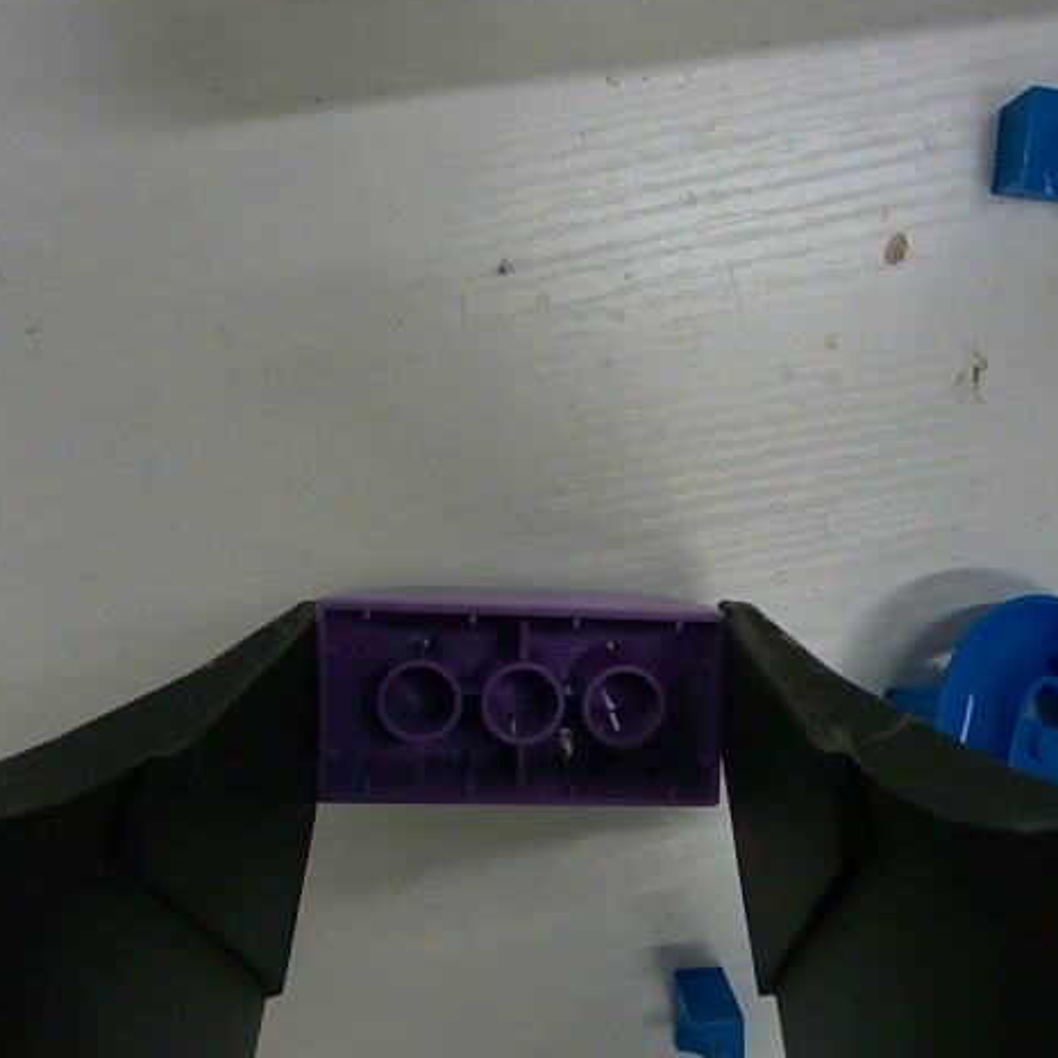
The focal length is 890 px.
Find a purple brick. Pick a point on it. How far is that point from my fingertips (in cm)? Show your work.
Where the fingertips would meet: pixel (540, 622), depth: about 14.9 cm
Purple brick: pixel (466, 695), depth: about 13.6 cm
Ahead = object depth - fingertip depth = 13.6 - 14.9 = -1.3 cm
Right of the fingertips: about -1.1 cm
Down from the fingertips: about 1.0 cm
Total distance = sqrt(ahead^2 + right^2 + down^2) = sqrt((-1.3)^2 + (-1.1)^2 + 1.0^2) = 2.0 cm
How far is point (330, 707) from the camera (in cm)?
13.4
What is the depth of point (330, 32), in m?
0.149
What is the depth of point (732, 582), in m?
0.161
